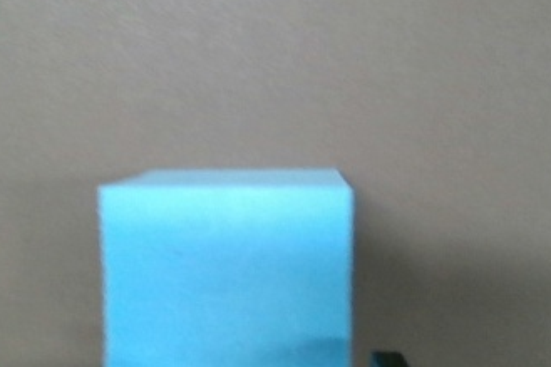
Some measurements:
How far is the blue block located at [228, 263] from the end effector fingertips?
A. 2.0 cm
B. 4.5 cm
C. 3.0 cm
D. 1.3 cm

C

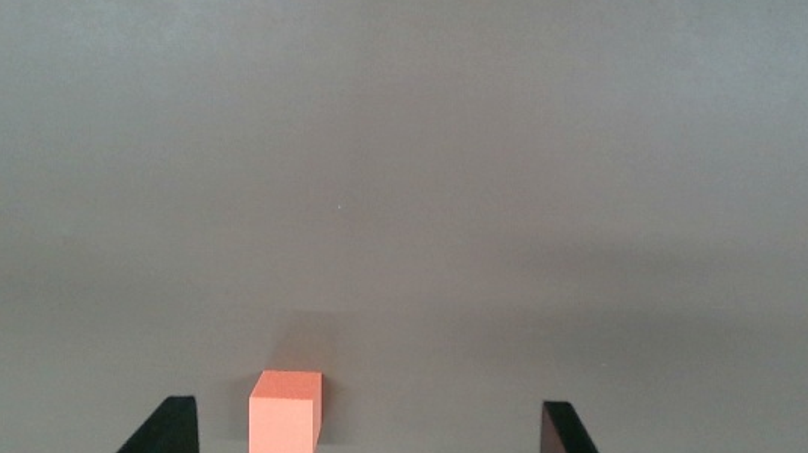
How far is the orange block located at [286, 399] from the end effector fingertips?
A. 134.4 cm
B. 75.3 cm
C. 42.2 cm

C

